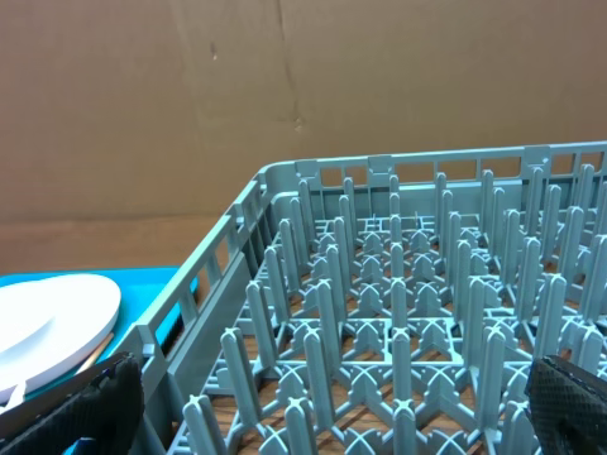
Please report the distance between the lens and point x=22, y=30. Report lengths in millimeters.
615 mm
Looking at this photo, what's the depth of point x=213, y=87, in millimeters?
592 mm
Estimate how far from the lens the plate seen at x=10, y=331 is. Report lengths in millimeters.
369 mm
Say the depth of the brown cardboard wall seen at x=312, y=87. Report lengths in millimeters.
563 mm
quick q: point x=467, y=344 farther from cam than point x=439, y=230? (Y/N)
N
At what distance from the camera does point x=13, y=52 appear, in millimeters?
632 mm
Distance of point x=0, y=250 from camera < 1100 mm? (Y/N)
Y
